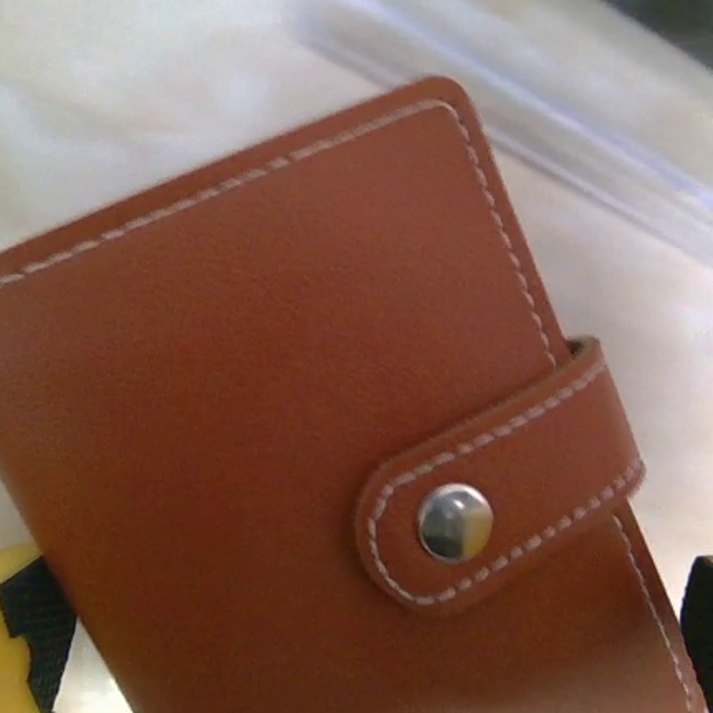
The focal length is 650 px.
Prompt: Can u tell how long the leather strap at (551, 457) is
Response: Probably 38 mm.

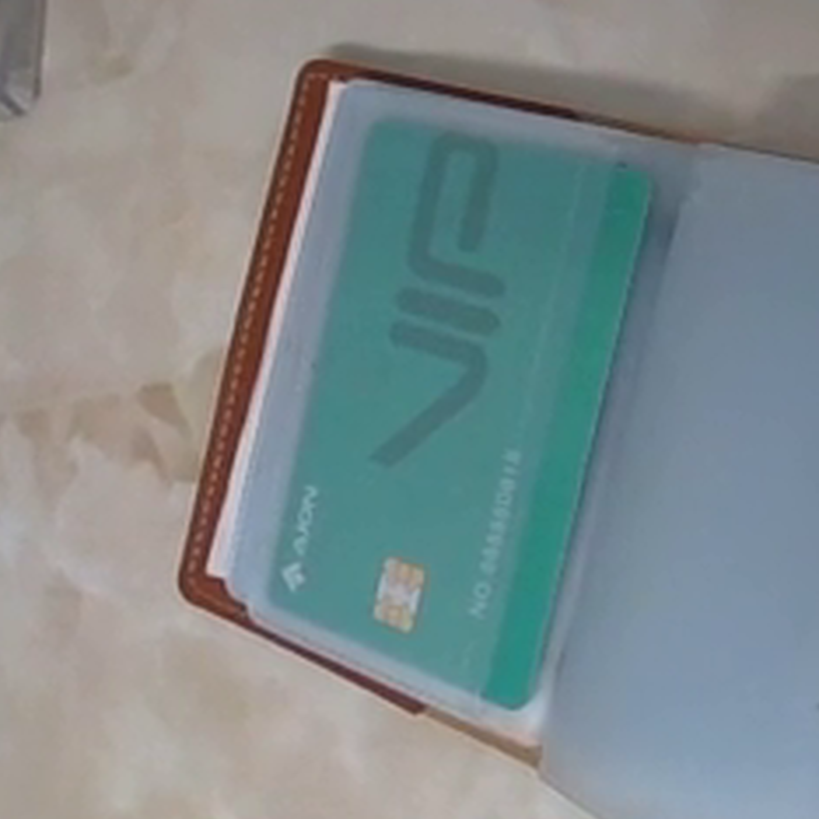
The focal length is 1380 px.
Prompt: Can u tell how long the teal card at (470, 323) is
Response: Probably 86 mm.

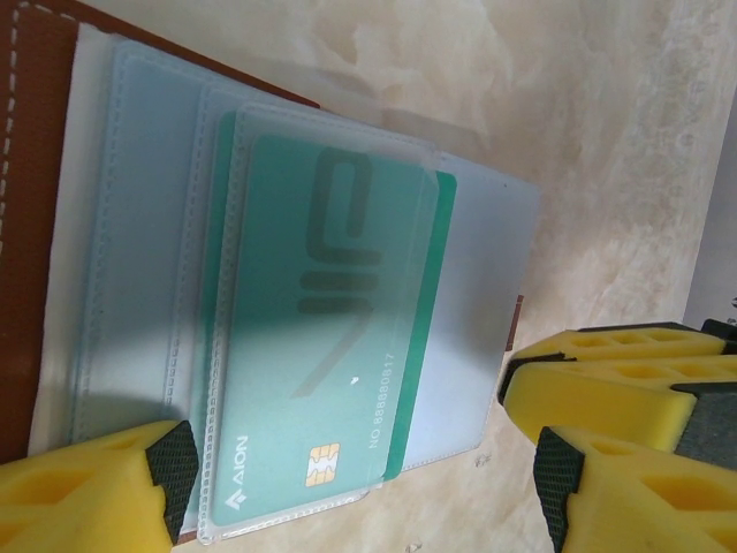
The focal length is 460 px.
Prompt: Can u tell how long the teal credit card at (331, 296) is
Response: Probably 86 mm.

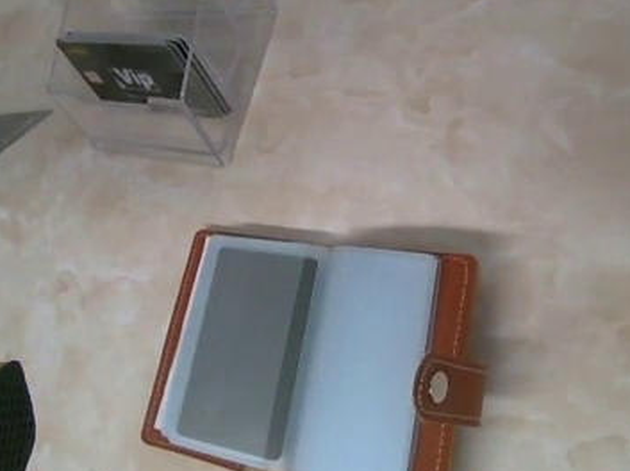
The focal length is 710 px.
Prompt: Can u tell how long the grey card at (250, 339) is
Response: Probably 85 mm.

